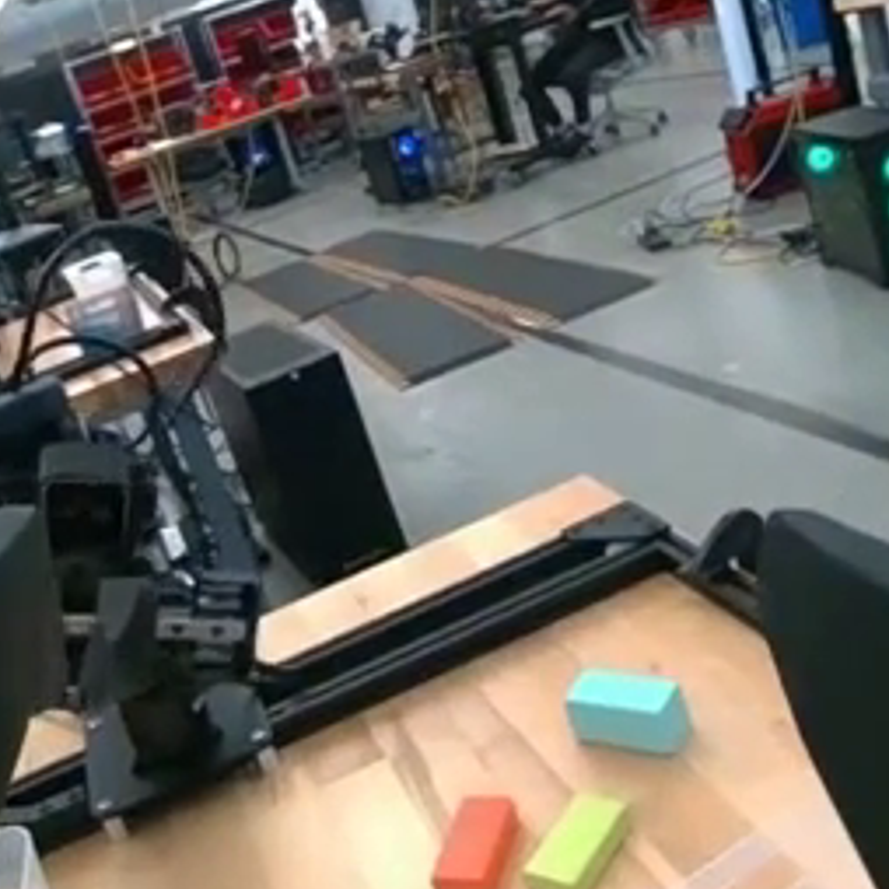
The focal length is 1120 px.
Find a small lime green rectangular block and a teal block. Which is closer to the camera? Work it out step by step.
Small lime green rectangular block: pixel (582, 841), depth ≈ 56.1 cm
Teal block: pixel (621, 708), depth ≈ 62.8 cm
Compare the depths: 56.1 < 62.8
Closer to the camera: small lime green rectangular block
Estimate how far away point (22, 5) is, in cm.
523.3
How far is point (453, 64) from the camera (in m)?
5.896
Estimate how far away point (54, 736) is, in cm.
84.2
